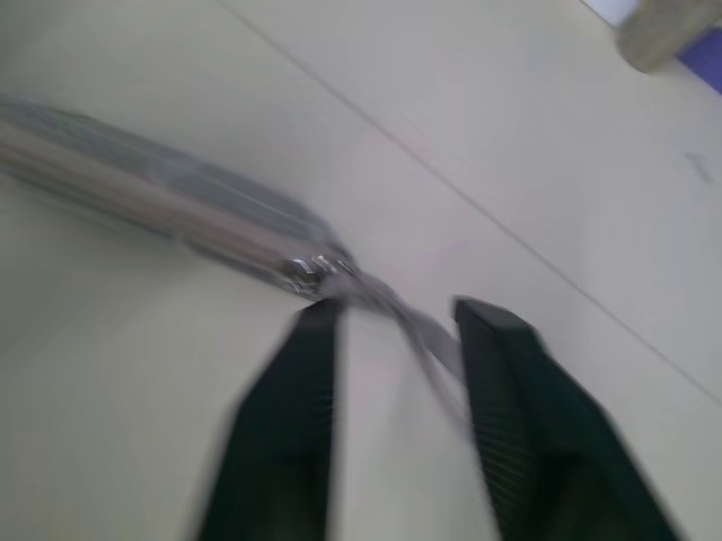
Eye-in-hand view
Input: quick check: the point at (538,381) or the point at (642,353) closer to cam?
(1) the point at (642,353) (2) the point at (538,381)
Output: (2)
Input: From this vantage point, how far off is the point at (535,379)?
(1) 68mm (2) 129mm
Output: (1)
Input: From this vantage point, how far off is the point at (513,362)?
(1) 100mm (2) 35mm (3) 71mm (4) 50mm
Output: (3)
